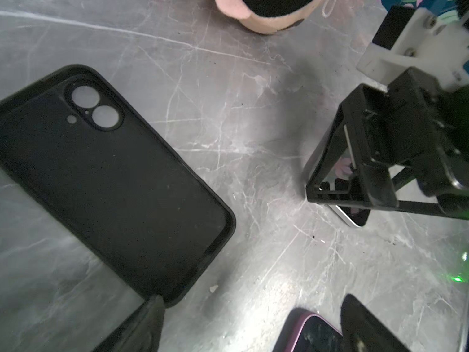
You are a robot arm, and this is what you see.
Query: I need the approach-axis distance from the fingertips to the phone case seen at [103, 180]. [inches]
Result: 2.5 inches
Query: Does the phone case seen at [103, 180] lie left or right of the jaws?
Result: Left
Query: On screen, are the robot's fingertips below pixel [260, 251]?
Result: Yes
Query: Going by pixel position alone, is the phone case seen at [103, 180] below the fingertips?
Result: No
